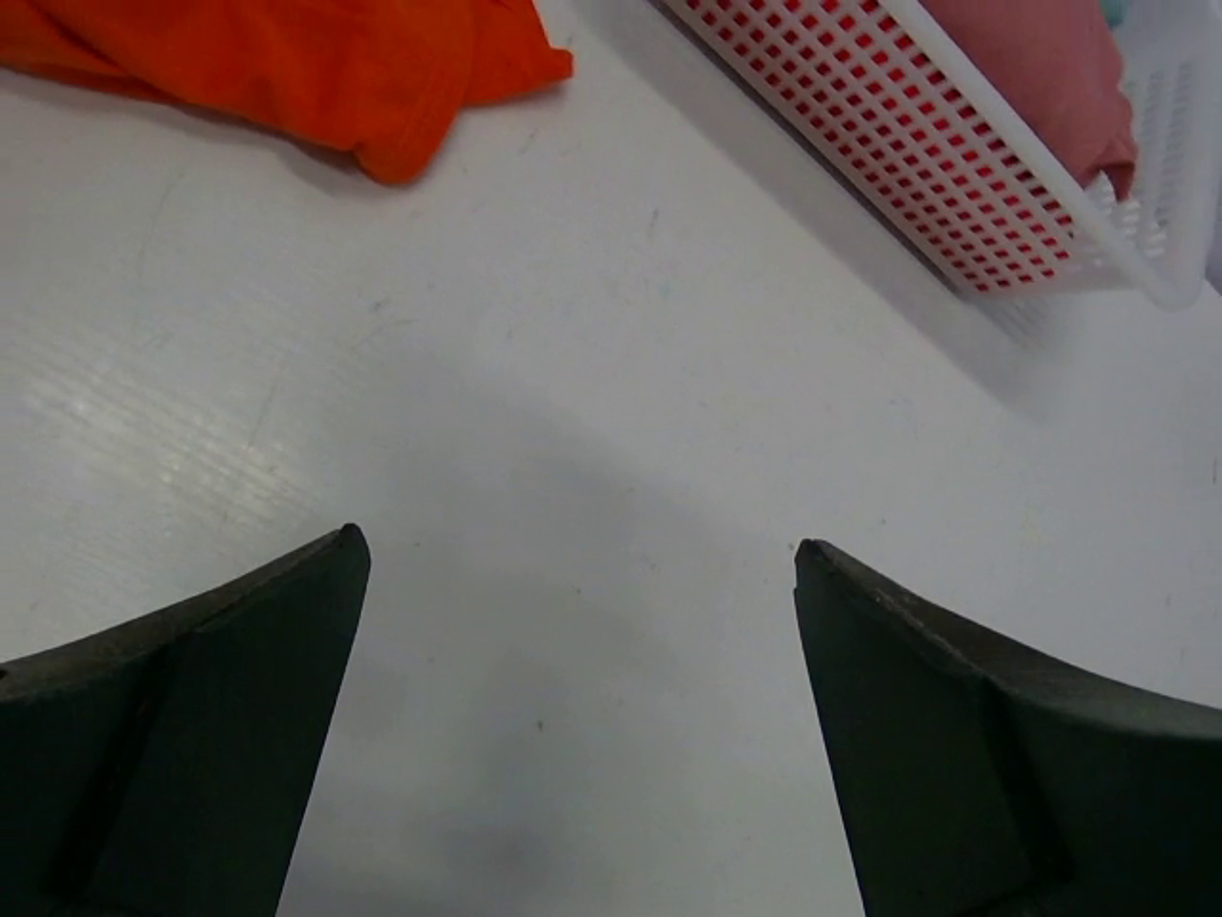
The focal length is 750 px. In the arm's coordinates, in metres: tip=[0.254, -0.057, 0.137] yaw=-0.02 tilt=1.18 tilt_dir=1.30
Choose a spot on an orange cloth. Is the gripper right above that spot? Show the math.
Orange cloth: pixel (371, 77)
Spot straight below the gripper: (404, 586)
Gap right in the picture ≈ -0.032 m
Gap up in the picture ≈ 0.168 m
Picture right, in the arm's axes = (cos(yaw), sin(yaw)) = (cos(-0.02), sin(-0.02)) = (1.000, -0.020)
Picture up, in the arm's axes = (-sin(yaw), cos(yaw)) = (0.020, 1.000)
Move = gap right · picture right + gap up · picture up = -0.032 · (1.000, -0.020) + 0.168 · (0.020, 1.000) = (-0.029, 0.169) m
Goal = tip + move = (0.254, -0.057) + (-0.029, 0.169) = (0.225, 0.112) m
Length of the move = √((-0.029)² + 0.169²) = 0.171 m
Lined up (within 0.02 m)? 0.171 ≥ 0.02, so no
